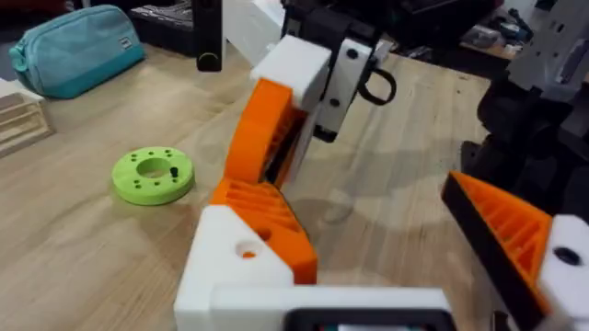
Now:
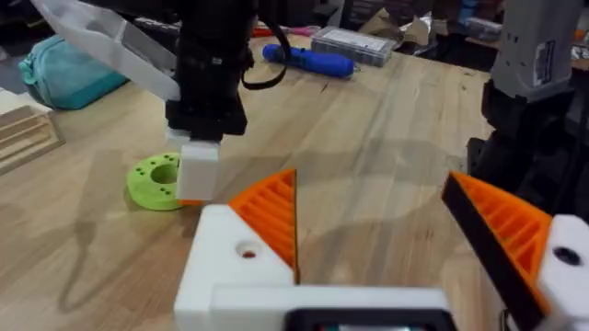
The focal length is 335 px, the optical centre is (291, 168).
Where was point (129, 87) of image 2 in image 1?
[123, 79]
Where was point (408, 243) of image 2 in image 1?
[401, 243]
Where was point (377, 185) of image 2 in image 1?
[372, 184]
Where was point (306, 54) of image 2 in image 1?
hidden
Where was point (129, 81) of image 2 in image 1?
[124, 71]
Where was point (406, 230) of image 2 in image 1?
[400, 230]
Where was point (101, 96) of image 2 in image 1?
[94, 86]
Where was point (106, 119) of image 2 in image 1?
[98, 110]
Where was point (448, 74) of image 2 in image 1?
[444, 77]
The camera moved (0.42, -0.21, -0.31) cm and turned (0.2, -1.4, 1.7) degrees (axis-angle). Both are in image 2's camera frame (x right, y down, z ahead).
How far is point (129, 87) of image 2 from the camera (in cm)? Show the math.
In image 1: (123, 79)
Lens distortion: small
Corrected for the turn = (123, 79) rotated by (-0.2, 1.4, -1.7) degrees = (131, 86)
Disparity in x = 131 − 129 = 2 px, too small to triangulate
Depth ≈ 60.1 cm
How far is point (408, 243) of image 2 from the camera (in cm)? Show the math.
In image 1: (401, 243)
Lens distortion: small
Corrected for the turn = (401, 243) rotated by (-0.2, 1.4, -1.7) degrees = (412, 241)
Disparity in x = 412 − 408 = 4 px, too small to triangulate
Depth ≈ 37.6 cm
